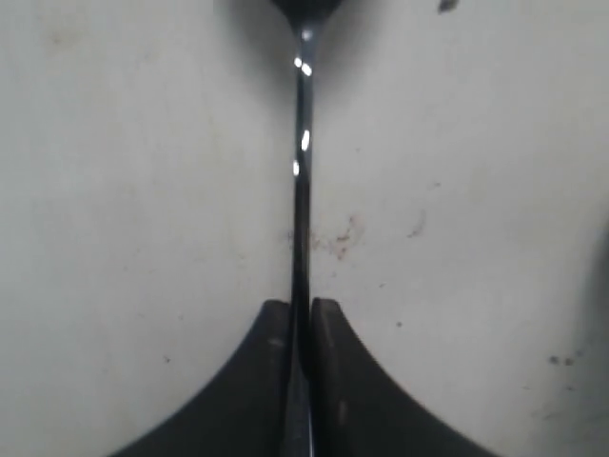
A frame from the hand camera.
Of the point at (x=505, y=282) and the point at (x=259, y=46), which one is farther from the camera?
point at (x=505, y=282)

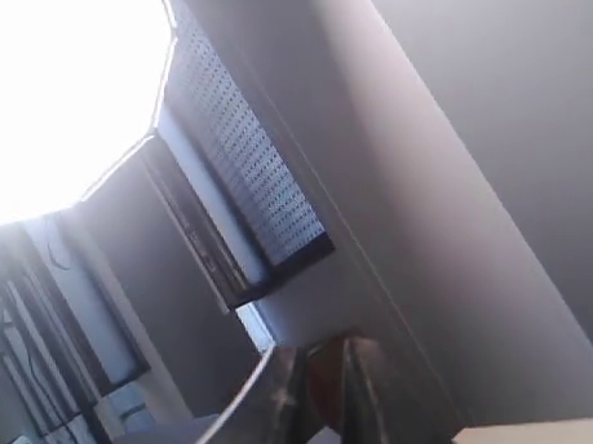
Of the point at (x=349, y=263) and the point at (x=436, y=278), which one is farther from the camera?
point at (x=349, y=263)

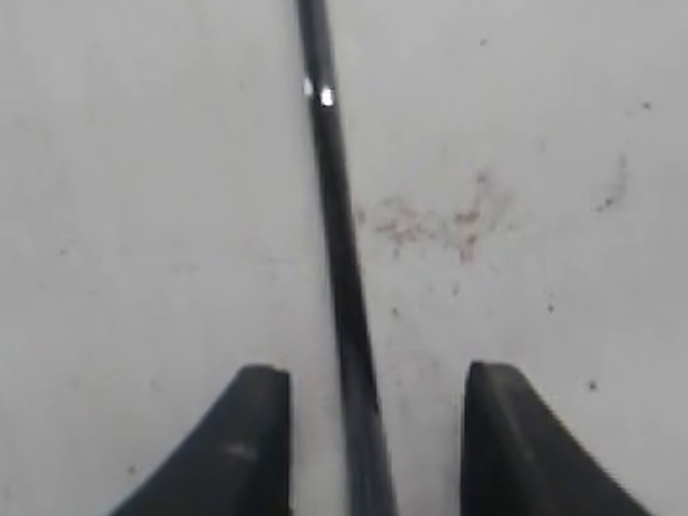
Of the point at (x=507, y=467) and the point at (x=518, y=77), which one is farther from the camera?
point at (x=518, y=77)

